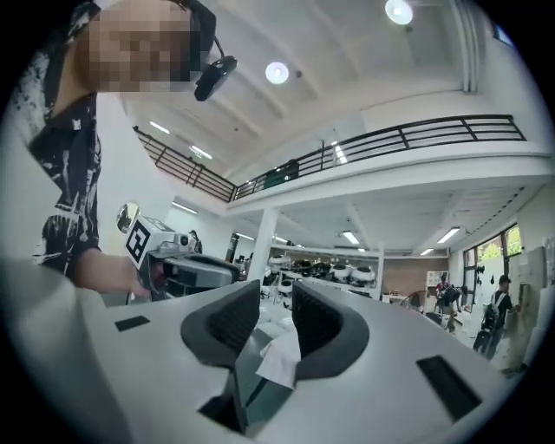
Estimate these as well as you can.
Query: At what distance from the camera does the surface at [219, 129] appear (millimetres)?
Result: 5190 millimetres
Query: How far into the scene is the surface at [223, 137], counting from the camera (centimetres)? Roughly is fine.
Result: 562 centimetres
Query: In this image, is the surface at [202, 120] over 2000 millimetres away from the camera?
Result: yes
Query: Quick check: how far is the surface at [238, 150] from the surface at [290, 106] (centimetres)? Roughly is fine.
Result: 352 centimetres
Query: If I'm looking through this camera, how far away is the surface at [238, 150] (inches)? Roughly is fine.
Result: 249 inches
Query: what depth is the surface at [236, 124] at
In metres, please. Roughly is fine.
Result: 4.90 metres
